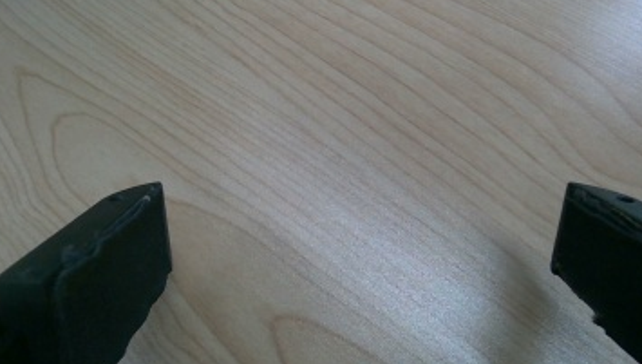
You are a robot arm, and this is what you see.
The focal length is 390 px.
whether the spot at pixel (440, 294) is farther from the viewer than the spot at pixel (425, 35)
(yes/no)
no
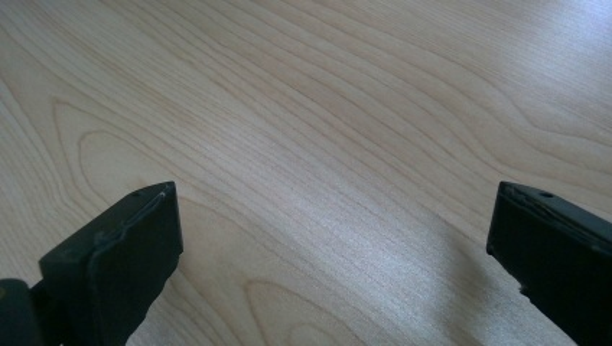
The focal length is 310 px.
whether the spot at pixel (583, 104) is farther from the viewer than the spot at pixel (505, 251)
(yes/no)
yes
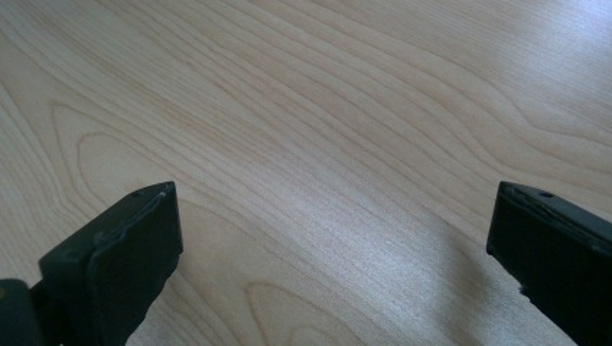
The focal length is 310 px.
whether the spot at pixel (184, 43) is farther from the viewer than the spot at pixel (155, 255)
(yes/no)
yes
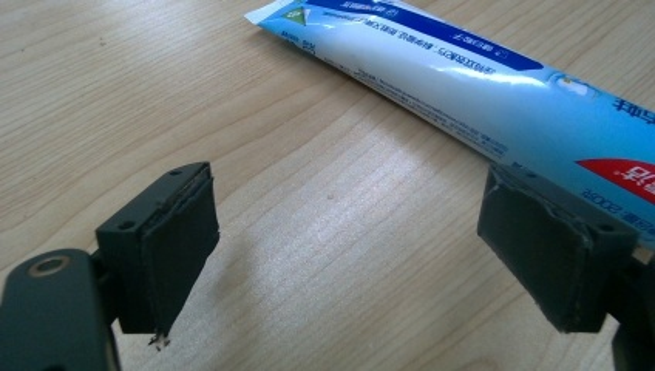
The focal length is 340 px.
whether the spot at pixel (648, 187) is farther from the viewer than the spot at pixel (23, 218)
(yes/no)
no
